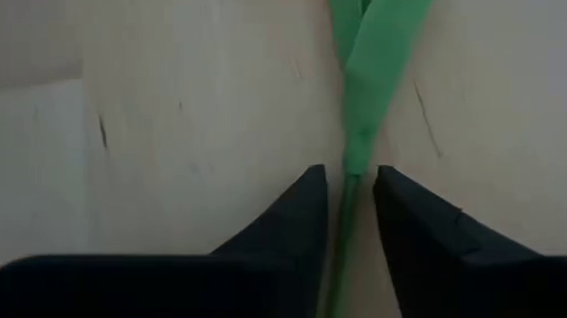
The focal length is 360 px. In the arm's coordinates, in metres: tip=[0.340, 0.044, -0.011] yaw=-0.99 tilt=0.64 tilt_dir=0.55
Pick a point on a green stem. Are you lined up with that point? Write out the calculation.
Green stem: pixel (363, 84)
Going straight down, the gripper lands at: (354, 180)
Offset right in the picture ~ 0.002 m
Offset up in the picture ~ 0.027 m
Picture right, in the arm's axes = (cos(yaw), sin(yaw)) = (cos(-0.99), sin(-0.99)) = (0.549, -0.836)
Picture up, in the arm's axes = (-sin(yaw), cos(yaw)) = (0.836, 0.549)
Move = offset right * picture right + offset up * picture up = 0.002 * (0.549, -0.836) + 0.027 * (0.836, 0.549) = (0.024, 0.013) m
Goal = tip + move = (0.340, 0.044) + (0.024, 0.013) = (0.364, 0.057) m
Distance to move = sqrt(0.024**2 + 0.013**2) = 0.027 m
Lined up (within 0.02 m)? 0.027 >= 0.02, so no
